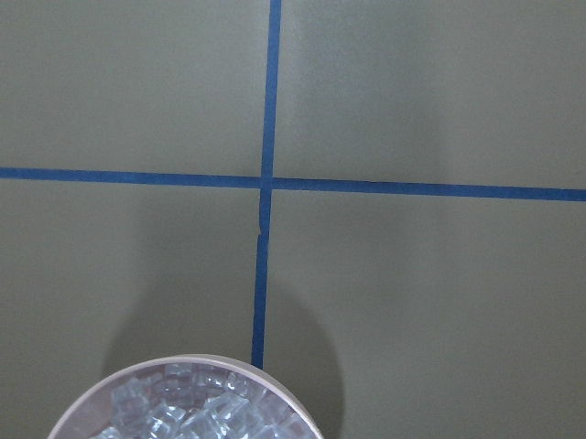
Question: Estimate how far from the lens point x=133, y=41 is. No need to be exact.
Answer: 15 in.

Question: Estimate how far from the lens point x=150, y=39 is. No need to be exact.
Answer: 15 in.

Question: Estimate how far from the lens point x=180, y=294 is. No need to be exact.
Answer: 14 in.

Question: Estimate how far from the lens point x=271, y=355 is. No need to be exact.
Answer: 14 in.

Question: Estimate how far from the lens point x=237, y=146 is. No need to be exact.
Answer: 15 in.

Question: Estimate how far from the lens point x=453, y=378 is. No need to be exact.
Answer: 14 in.

